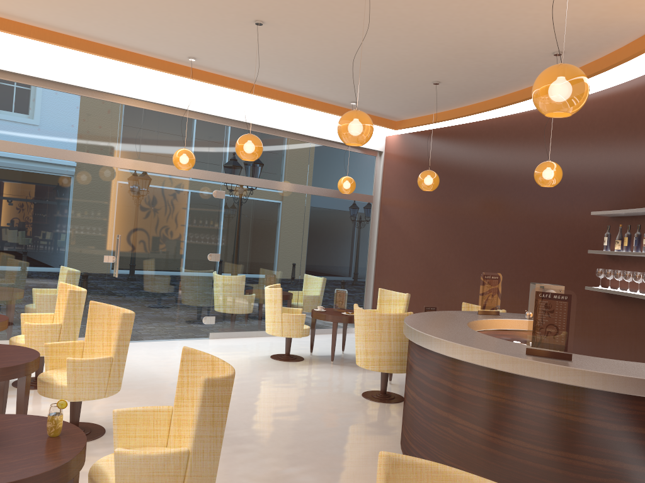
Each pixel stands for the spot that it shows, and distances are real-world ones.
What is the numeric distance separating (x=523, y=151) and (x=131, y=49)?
220 inches

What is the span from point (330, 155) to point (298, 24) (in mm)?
4154

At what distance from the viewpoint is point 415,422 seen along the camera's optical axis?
13.4 feet

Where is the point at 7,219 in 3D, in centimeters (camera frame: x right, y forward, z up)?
(-401, 712, 28)

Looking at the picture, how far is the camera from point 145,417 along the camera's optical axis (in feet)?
10.3

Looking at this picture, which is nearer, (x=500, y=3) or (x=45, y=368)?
(x=45, y=368)

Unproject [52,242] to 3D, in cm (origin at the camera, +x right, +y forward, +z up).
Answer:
(-359, 744, -1)

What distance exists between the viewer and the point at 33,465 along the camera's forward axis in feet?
7.50

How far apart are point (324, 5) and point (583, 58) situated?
122 inches

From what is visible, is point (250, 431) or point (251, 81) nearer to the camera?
point (250, 431)

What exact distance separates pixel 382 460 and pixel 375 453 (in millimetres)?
2930

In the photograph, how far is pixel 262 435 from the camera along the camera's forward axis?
4.75 metres

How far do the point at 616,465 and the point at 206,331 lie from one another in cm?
671

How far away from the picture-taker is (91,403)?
5.24 metres

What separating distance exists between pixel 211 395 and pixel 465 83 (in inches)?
248

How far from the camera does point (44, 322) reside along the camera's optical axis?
602cm

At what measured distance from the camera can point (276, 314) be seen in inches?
299

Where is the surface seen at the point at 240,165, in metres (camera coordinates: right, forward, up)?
(-1.32, 9.03, 1.24)

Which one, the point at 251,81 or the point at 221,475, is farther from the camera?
the point at 251,81

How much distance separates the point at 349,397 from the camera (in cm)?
615

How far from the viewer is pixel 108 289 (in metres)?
7.90

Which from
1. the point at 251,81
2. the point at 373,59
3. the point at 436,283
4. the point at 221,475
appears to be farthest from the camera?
the point at 436,283

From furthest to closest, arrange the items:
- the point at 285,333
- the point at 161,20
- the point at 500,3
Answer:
the point at 285,333 → the point at 161,20 → the point at 500,3
